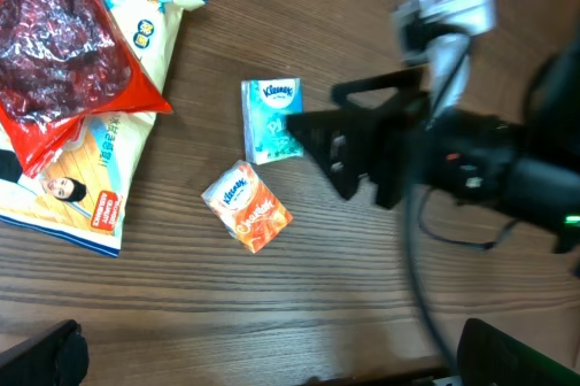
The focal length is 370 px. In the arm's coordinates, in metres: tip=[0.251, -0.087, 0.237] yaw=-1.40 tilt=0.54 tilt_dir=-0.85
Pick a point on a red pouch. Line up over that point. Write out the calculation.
Red pouch: at (40, 52)
Going straight down, the gripper lands at: (136, 198)
Error right in the image: about -0.057 m
Error up in the image: about 0.101 m
Image right, in the arm's axes = (cos(yaw), sin(yaw)) = (cos(-1.40), sin(-1.40)) = (0.170, -0.985)
Image up, in the arm's axes = (-sin(yaw), cos(yaw)) = (0.985, 0.170)
Move = error right * image right + error up * image up = -0.057 * (0.170, -0.985) + 0.101 * (0.985, 0.170) = (0.090, 0.073) m
Goal = tip + move = (0.251, -0.087) + (0.090, 0.073) = (0.341, -0.014) m
Distance to move = sqrt(0.090^2 + 0.073^2) = 0.116 m
Lined up before the move (within 0.02 m)? 0.116 >= 0.02, so no
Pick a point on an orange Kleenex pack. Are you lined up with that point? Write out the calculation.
Orange Kleenex pack: at (240, 199)
Going straight down, the gripper lands at: (136, 198)
Error right in the image: about 0.084 m
Error up in the image: about -0.002 m
Image right, in the arm's axes = (cos(yaw), sin(yaw)) = (cos(-1.40), sin(-1.40)) = (0.170, -0.985)
Image up, in the arm's axes = (-sin(yaw), cos(yaw)) = (0.985, 0.170)
Move = error right * image right + error up * image up = 0.084 * (0.170, -0.985) + (-0.002) * (0.985, 0.170) = (0.012, -0.083) m
Goal = tip + move = (0.251, -0.087) + (0.012, -0.083) = (0.263, -0.170) m
Distance to move = sqrt(0.012^2 + (-0.083)^2) = 0.084 m
Lined up (within 0.02 m)? 0.084 >= 0.02, so no
